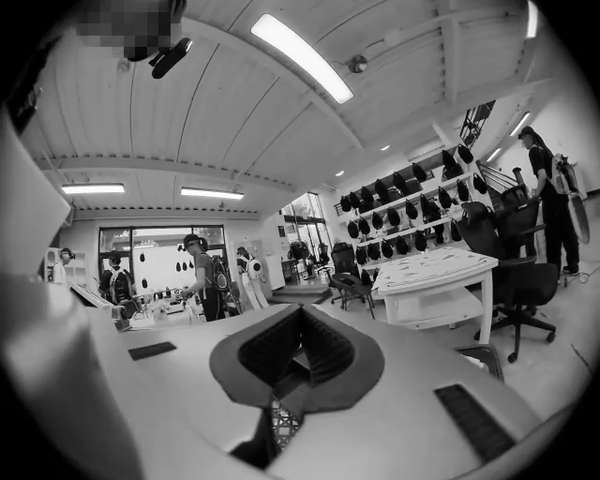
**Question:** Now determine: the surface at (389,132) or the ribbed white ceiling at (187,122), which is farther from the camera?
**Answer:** surface at (389,132)

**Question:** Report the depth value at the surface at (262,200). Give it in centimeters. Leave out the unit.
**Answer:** 408

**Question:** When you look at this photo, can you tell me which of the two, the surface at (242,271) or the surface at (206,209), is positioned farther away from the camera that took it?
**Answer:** surface at (206,209)

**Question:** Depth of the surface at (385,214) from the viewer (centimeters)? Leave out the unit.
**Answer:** 191

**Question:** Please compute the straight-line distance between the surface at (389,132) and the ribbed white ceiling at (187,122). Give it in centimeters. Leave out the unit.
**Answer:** 318

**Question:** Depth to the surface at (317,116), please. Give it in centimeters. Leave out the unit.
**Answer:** 173

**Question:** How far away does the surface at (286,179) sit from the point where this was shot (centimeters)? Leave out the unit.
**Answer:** 332

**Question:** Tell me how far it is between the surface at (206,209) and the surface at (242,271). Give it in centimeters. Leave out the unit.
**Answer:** 222

